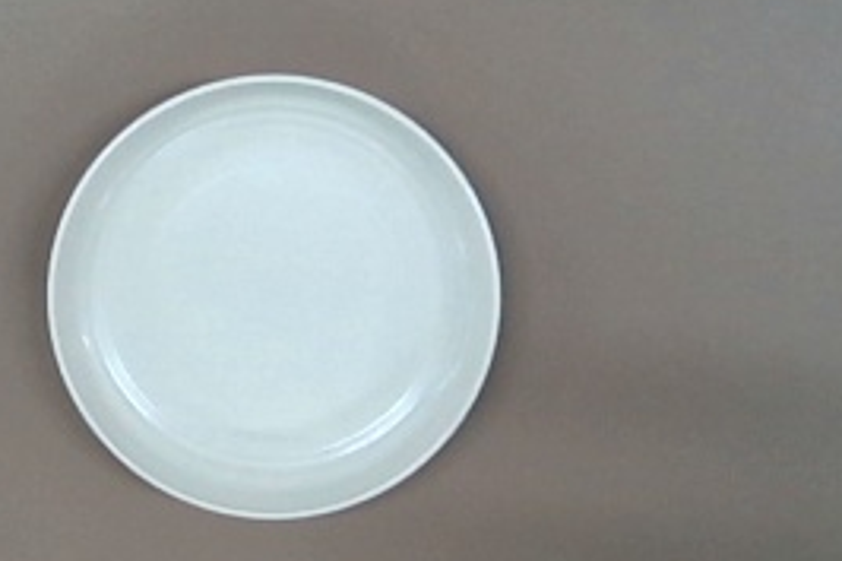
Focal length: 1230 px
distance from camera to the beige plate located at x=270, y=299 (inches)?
about 21.9 in
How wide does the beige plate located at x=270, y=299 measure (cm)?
about 20.0 cm
